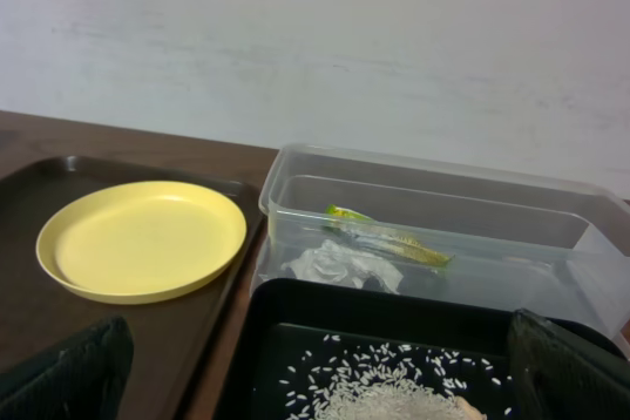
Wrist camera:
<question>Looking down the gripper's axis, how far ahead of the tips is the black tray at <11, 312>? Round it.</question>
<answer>about 0.16 metres</answer>
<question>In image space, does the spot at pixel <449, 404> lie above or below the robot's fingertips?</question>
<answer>below</answer>
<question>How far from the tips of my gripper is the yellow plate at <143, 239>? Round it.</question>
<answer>about 0.33 metres</answer>
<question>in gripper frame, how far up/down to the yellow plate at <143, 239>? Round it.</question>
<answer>0.12 metres down</answer>
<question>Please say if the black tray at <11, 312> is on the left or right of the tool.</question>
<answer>left</answer>
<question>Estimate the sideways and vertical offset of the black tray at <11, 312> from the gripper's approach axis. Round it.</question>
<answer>0.23 metres left, then 0.12 metres down</answer>
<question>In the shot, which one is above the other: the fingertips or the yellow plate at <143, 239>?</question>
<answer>the yellow plate at <143, 239></answer>
